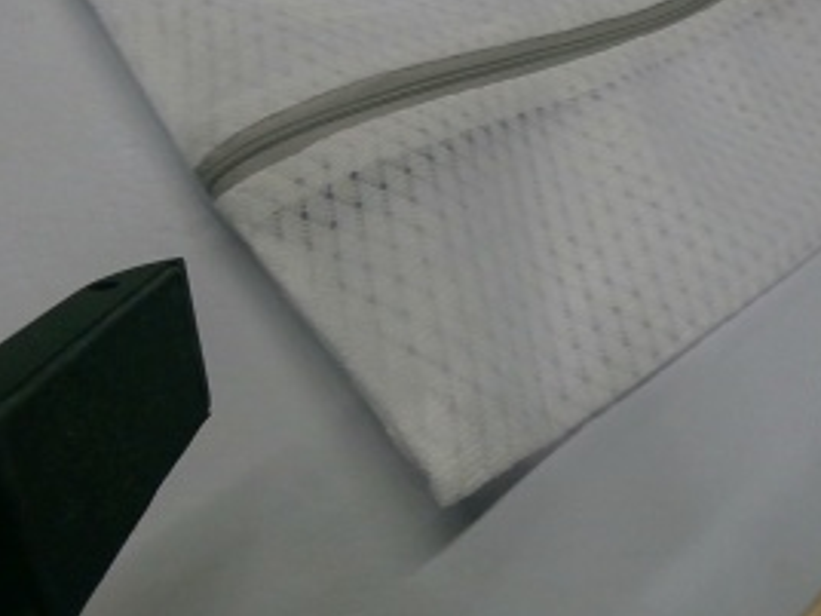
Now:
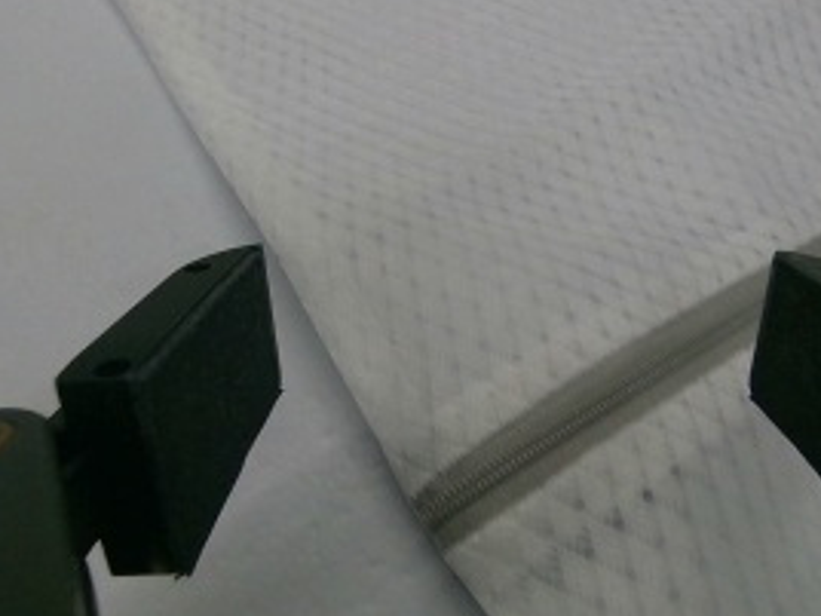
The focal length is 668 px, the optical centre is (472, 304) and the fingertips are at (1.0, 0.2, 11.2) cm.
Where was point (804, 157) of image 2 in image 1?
out of view
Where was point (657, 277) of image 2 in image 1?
[411, 36]
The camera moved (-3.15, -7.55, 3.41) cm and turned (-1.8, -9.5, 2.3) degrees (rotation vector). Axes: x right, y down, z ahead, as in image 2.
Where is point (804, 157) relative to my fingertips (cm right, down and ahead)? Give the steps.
Same point in image 1: out of view, so can't triangulate
Depth ≈ 17.5 cm
Right of the camera = (x − centre x) × depth ÷ focal length = (804 − 472) × 17.5 ÷ 668 = 8.7 cm
Down from the camera = (y − centre y) × depth ÷ focal length = (157 − 304) × 17.5 ÷ 668 = -3.9 cm
From the fingertips = (right, down, depth) − fingertips = (8.7, -3.9, 17.5) − (1.0, 0.2, 11.2) = (7.7, -4.1, 6.3) cm
If I closed now, would that point be between the fingertips? no
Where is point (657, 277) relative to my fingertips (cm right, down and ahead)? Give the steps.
Same point in image 1: (411, 36)
Lens distortion: small
Without the rotation = (411, 36) rotated by (1.8, 9.5, -2.3) degrees = (511, 13)
Parallax in y = 13 − 277 = -264 px
Pixels from centre = 13 − 304 = -291 px
Depth = (focal length × move down − pixels from centre × move ahead) ÷ parallax = (668 × (-7.55) − (-291) × 3.41) ÷ (-264) = (-5043.4 − (-992.31)) ÷ (-264) = -4051.09 ÷ (-264) = 15.3 cm
Right of the camera = (x − centre x) × depth ÷ focal length = (657 − 472) × 15.3 ÷ 668 = 4.2 cm
Down from the camera = (y − centre y) × depth ÷ focal length = (277 − 304) × 15.3 ÷ 668 = -0.6 cm
From the fingertips = (right, down, depth) − fingertips = (4.2, -0.6, 15.3) − (1.0, 0.2, 11.2) = (3.2, -0.8, 4.1) cm
If I closed now, would that point be between the fingertips? no
